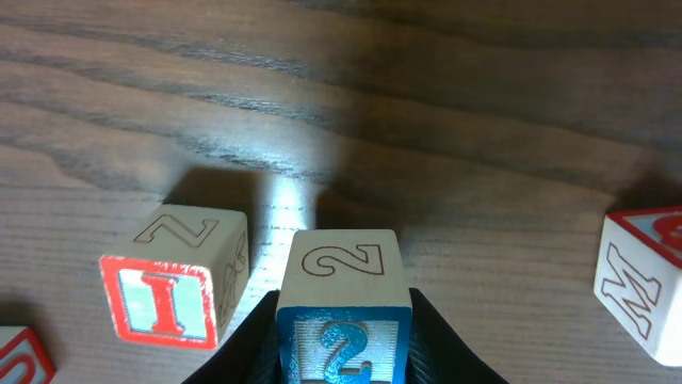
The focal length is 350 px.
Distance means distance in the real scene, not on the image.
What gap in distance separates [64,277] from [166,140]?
76 mm

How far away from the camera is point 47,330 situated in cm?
14.3

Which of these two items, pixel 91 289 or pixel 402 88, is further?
pixel 91 289

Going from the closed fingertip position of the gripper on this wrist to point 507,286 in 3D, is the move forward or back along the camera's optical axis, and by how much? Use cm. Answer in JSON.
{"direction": "forward", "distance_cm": 2.4}

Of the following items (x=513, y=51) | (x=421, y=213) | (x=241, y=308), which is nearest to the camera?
(x=513, y=51)

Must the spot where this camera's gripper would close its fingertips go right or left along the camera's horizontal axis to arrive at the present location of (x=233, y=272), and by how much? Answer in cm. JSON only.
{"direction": "left", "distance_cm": 3.1}

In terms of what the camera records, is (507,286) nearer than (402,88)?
No

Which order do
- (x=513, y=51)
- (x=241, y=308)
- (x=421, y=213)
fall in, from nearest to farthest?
(x=513, y=51)
(x=421, y=213)
(x=241, y=308)

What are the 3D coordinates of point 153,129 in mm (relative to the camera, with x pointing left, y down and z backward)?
(56, -18, -104)

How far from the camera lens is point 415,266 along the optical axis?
0.388 ft

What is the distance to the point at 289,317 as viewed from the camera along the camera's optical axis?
0.075 m

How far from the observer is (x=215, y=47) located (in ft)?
0.307

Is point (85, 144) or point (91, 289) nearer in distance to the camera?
point (85, 144)

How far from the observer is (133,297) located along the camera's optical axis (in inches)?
3.60

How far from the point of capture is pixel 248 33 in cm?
9.2

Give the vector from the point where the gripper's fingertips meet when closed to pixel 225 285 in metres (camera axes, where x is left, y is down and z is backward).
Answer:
(0.032, -0.008, -0.003)

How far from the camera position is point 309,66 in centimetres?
9.4

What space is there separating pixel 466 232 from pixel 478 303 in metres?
0.030

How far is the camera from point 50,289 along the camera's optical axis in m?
0.133

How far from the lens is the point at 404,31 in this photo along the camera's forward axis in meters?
0.089

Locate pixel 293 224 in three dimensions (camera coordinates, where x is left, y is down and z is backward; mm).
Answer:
(15, 11, -114)

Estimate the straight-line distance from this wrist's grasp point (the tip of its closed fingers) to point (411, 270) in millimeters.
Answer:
36

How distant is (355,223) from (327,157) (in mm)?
24

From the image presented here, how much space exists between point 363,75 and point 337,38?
1.2cm

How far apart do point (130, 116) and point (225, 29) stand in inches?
1.58

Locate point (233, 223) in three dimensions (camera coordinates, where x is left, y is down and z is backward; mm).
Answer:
(32, 10, -106)
